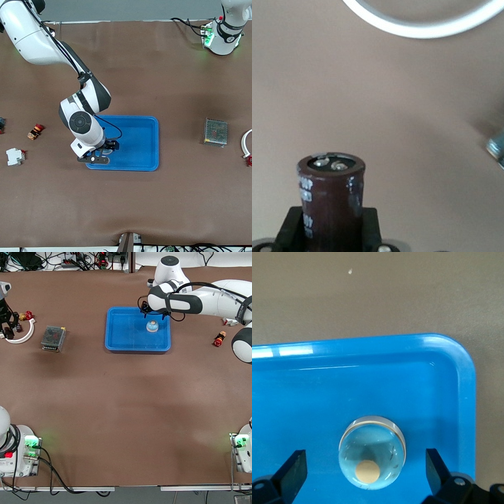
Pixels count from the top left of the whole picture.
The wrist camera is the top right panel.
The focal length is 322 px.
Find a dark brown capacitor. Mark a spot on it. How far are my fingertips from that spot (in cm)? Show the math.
Where the fingertips would meet: at (332, 236), depth ~ 16.4 cm
Dark brown capacitor: at (332, 199), depth ~ 13.4 cm
Forward = object depth - fingertip depth = 13.4 - 16.4 = -3.0 cm
Right of the fingertips ~ 0.2 cm
Down from the fingertips ~ -2.7 cm
Distance = sqrt(forward**2 + right**2 + down**2) = sqrt((-3.0)**2 + 0.2**2 + (-2.7)**2) = 4.0 cm
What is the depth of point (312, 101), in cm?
31.6
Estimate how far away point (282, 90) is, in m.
0.320
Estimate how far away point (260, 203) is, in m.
0.390
